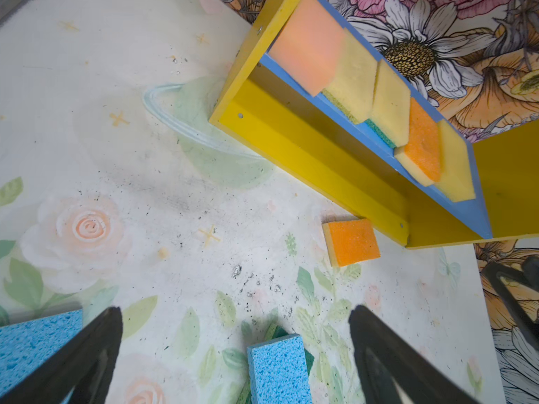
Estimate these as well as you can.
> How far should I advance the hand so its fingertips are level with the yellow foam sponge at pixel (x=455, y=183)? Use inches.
roughly 9.4 inches
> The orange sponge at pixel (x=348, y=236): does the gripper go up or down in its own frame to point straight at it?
down
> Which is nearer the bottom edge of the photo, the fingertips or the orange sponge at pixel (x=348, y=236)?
the fingertips
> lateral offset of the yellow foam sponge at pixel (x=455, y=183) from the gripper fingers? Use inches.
right: 12.6 inches
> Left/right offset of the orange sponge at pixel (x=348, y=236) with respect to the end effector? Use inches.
right: 8.0 inches
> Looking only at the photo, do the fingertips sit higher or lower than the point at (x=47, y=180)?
lower
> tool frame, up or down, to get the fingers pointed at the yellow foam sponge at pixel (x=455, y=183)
down
